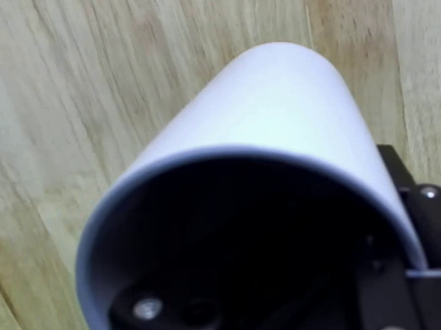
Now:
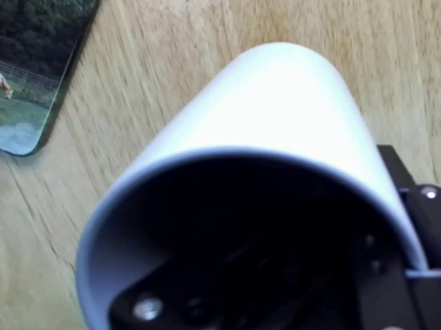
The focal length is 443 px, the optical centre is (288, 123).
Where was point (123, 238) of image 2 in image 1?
on the gripper
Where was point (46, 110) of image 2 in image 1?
out of view
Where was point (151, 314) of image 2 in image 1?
on the gripper
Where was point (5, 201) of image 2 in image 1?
out of view
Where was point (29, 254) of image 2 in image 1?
out of view
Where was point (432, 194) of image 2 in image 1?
on the gripper
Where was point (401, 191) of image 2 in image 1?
on the gripper
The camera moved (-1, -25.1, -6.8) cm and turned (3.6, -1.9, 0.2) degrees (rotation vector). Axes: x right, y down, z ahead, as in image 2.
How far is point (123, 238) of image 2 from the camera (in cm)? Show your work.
In image 1: it moves with the camera, so can't triangulate
Depth by eye: about 11.6 cm
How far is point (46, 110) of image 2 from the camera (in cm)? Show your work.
In image 1: out of view, so can't triangulate
Depth by eye: about 25.2 cm
